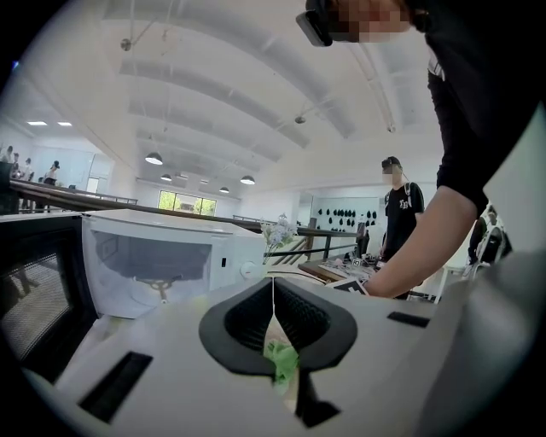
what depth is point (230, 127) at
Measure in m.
about 3.19 m

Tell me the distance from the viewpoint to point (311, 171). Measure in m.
about 3.73 m

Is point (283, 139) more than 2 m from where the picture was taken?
yes

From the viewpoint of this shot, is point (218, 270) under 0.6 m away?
yes

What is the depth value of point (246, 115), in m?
about 2.80 m

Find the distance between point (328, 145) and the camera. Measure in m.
about 3.31 m

